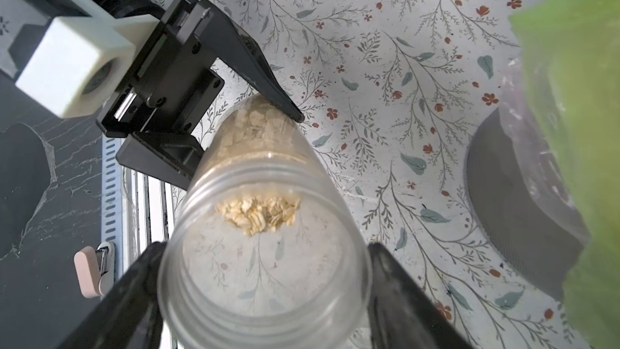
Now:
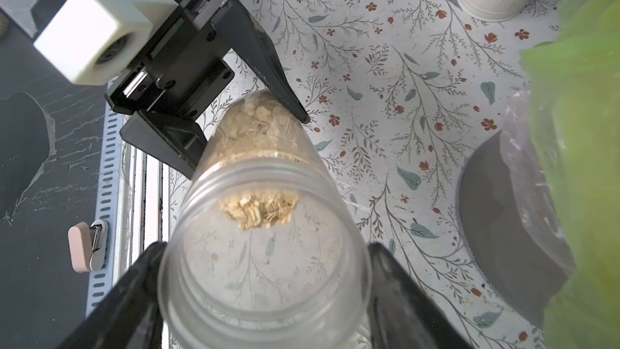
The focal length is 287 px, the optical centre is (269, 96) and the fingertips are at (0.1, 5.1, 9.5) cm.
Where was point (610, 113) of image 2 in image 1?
[607, 66]
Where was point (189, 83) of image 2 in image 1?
[180, 97]
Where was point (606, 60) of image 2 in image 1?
[597, 11]
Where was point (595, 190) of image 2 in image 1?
[600, 150]
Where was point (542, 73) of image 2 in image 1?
[532, 35]
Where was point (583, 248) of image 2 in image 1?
[596, 215]
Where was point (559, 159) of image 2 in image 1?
[560, 123]
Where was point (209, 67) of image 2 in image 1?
[198, 78]
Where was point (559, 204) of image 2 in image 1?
[565, 170]
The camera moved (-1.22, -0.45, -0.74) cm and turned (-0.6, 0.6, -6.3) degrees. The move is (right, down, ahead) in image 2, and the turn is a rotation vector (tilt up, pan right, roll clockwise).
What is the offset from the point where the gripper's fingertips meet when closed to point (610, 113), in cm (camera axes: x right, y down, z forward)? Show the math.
Same point in image 1: (607, 66)
Lens distortion: small, but non-square pixels can throw off triangulation
Depth ~ 12.5 cm
Right of the camera = (x - centre x) * depth / focal length = (610 - 269) * 12.5 / 287 = 14.9 cm
Down from the camera = (y - centre y) * depth / focal length = (113 - 96) * 12.5 / 287 = 0.7 cm
From the fingertips = (right, down, depth) - fingertips = (14.9, 0.7, 12.5) - (0.1, 5.1, 9.5) = (14.8, -4.4, 3.0) cm
Would closing now pinch that exact spot? no
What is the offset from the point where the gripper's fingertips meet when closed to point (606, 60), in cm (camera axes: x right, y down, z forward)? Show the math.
Same point in image 1: (597, 11)
Lens distortion: small, but non-square pixels can throw off triangulation
Depth ~ 13.3 cm
Right of the camera ~ 15.6 cm
Down from the camera ~ -1.5 cm
From the fingertips = (right, down, depth) - fingertips = (15.6, -1.5, 13.3) - (0.1, 5.1, 9.5) = (15.5, -6.6, 3.8) cm
Would closing now pinch that exact spot? no
